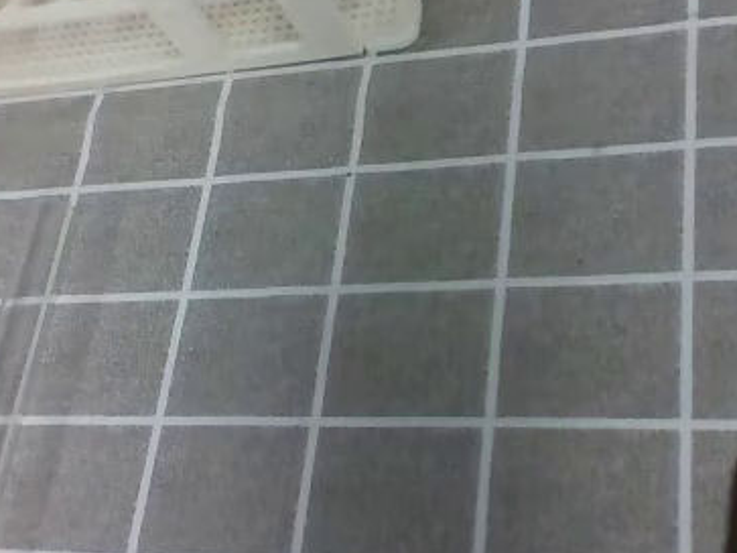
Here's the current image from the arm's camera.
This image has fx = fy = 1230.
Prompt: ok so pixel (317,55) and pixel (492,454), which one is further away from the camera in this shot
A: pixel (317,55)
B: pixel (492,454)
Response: A: pixel (317,55)

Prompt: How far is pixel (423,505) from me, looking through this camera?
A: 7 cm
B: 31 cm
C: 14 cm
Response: B: 31 cm

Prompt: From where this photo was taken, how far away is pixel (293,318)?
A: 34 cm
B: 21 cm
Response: A: 34 cm

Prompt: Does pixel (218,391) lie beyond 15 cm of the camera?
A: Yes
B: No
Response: A: Yes

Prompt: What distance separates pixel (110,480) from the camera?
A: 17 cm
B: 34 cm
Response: B: 34 cm

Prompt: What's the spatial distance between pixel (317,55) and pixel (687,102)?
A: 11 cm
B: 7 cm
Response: A: 11 cm

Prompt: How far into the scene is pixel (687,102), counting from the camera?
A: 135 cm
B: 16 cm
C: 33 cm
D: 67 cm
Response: C: 33 cm

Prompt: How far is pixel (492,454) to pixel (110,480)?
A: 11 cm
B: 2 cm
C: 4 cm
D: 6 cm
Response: A: 11 cm

